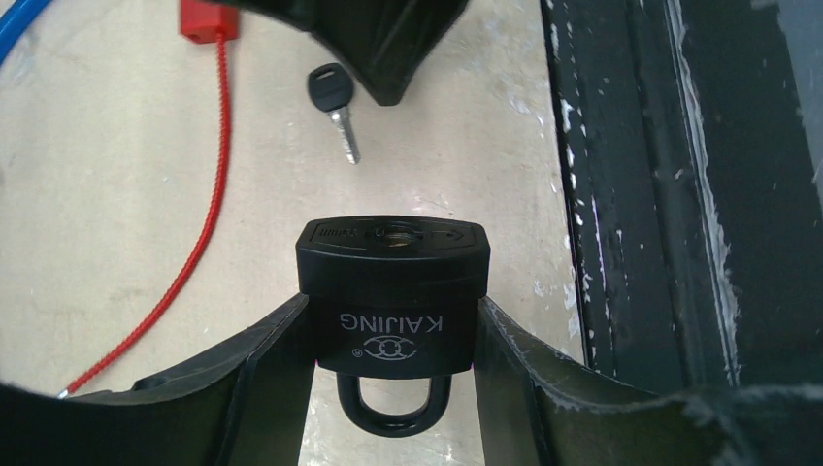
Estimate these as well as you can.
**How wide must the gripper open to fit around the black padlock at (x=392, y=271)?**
49 millimetres

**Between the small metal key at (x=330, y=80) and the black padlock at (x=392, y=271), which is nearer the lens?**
the black padlock

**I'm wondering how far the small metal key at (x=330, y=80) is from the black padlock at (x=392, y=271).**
178 millimetres

